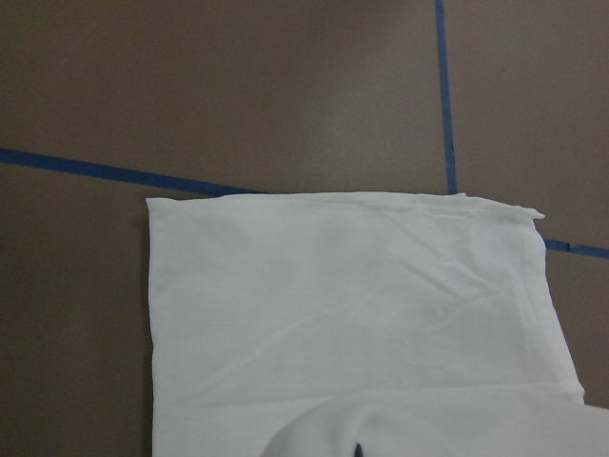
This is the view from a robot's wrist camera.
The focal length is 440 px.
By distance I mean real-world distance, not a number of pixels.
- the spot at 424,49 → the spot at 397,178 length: 15.1 cm.
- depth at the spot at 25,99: 31.3 cm.
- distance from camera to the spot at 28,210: 29.3 cm.
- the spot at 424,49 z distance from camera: 44.3 cm.
